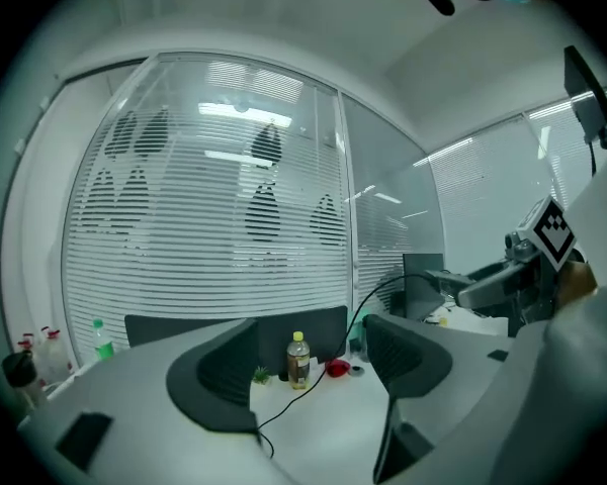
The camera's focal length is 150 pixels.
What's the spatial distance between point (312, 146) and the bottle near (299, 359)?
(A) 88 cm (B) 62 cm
A
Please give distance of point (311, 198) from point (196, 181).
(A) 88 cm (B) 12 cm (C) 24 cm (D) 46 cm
D
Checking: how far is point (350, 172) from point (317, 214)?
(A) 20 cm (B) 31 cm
B
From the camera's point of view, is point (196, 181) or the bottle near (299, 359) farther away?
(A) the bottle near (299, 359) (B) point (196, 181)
B
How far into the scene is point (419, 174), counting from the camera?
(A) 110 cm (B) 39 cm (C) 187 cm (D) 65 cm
A
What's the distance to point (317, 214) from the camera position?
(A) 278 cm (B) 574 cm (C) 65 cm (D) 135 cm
C
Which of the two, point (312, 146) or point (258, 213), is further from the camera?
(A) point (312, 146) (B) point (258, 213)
A
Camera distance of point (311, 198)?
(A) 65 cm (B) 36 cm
A
